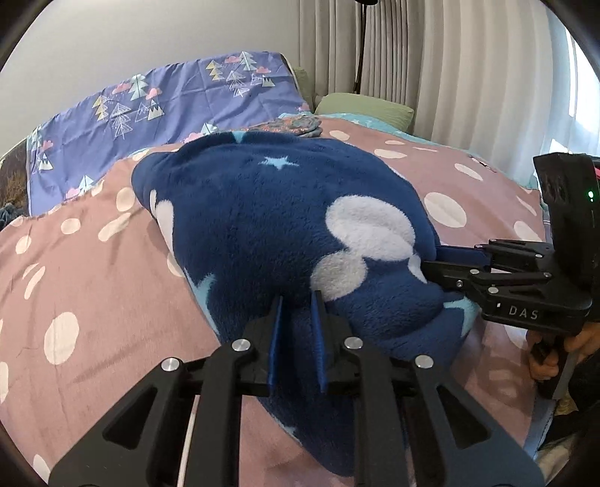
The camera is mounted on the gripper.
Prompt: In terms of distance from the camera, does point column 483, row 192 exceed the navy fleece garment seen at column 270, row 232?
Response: yes

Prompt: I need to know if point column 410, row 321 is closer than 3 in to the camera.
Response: no

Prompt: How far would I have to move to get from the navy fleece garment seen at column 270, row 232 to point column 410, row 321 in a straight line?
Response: 3.6 in

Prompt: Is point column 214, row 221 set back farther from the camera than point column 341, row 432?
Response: yes

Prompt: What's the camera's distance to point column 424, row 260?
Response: 6.1 in

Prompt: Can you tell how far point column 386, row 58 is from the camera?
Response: 33.7 in

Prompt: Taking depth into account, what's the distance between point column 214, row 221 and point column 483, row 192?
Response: 17.2 in

